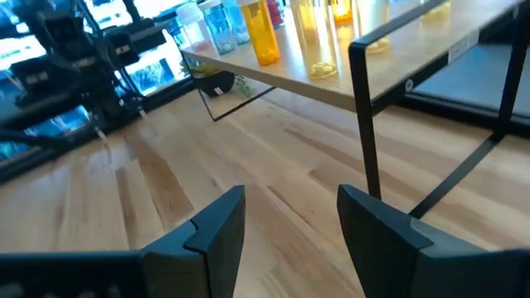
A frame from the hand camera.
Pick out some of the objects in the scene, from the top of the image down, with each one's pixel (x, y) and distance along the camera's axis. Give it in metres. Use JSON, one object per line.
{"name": "clear yellow bottle", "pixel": [255, 13], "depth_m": 0.228}
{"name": "blue plastic bottle", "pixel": [234, 15], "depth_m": 0.336}
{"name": "clear pink bottle", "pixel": [190, 15], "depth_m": 0.375}
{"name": "blue plastic bottle", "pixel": [216, 20], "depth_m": 0.329}
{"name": "clear yellow bottle", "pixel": [316, 41], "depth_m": 0.268}
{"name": "green plant", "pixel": [197, 69], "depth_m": 0.605}
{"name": "black plant pot", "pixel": [224, 81], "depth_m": 0.629}
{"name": "green plant", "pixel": [241, 84], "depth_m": 0.629}

